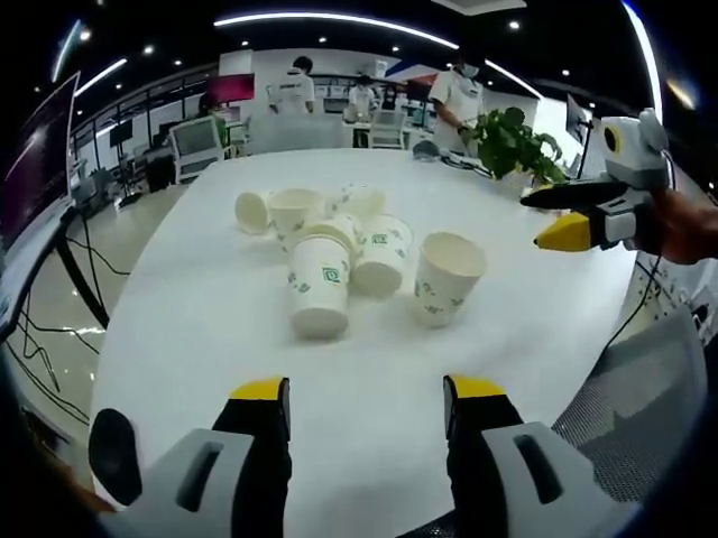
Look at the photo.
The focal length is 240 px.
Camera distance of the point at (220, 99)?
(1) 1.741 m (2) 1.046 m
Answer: (1) 1.741 m
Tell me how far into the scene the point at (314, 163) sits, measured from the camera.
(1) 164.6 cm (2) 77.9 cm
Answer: (2) 77.9 cm
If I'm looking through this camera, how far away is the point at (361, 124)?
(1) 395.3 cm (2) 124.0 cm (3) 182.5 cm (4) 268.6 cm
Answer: (4) 268.6 cm
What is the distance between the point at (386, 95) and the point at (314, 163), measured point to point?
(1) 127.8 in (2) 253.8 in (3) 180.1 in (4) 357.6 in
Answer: (3) 180.1 in
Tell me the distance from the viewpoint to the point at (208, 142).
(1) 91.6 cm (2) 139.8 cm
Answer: (2) 139.8 cm
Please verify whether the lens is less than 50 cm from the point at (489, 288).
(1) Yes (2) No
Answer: (1) Yes
